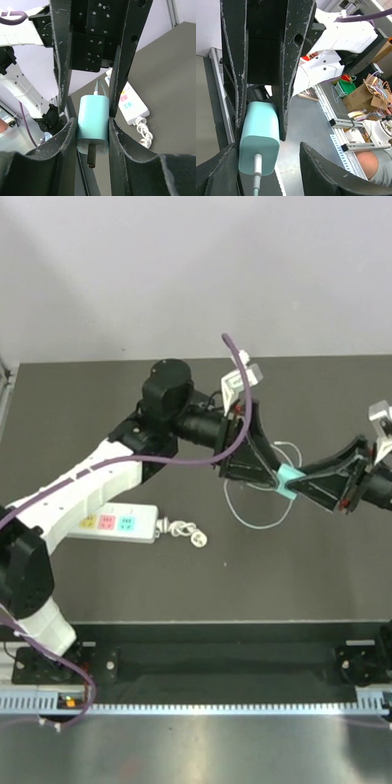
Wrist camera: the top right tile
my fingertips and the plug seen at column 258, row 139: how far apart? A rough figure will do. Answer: 1 inch
